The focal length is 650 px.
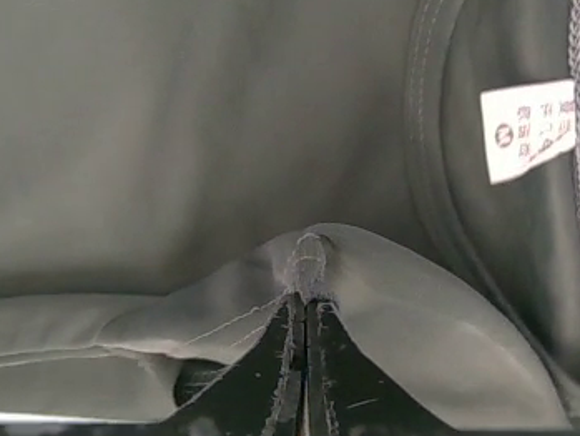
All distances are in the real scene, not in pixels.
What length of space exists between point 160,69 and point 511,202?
0.420ft

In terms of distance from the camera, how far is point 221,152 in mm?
239

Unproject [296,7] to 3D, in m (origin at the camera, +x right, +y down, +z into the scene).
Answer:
(0.002, -0.065, 0.203)

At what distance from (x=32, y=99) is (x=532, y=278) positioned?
0.20m

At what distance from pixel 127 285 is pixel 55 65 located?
0.317 feet

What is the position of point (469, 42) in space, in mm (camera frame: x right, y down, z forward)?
(53, -52, 192)

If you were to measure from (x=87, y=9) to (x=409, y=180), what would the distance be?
12.6 cm

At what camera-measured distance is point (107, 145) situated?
0.831 ft

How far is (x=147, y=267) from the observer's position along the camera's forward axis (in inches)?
10.90

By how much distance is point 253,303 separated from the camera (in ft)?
0.77

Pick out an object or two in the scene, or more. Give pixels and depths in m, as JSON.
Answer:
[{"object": "collar", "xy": [504, 90], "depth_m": 0.181}, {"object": "white label", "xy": [525, 132], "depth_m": 0.186}]

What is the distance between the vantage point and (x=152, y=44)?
226 millimetres

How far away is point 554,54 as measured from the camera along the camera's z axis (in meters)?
0.18

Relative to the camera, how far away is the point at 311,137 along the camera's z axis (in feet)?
0.74

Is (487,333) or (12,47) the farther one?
(12,47)

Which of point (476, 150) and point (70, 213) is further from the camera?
point (70, 213)

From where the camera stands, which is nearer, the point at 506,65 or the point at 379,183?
the point at 506,65

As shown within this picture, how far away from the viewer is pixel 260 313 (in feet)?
0.77
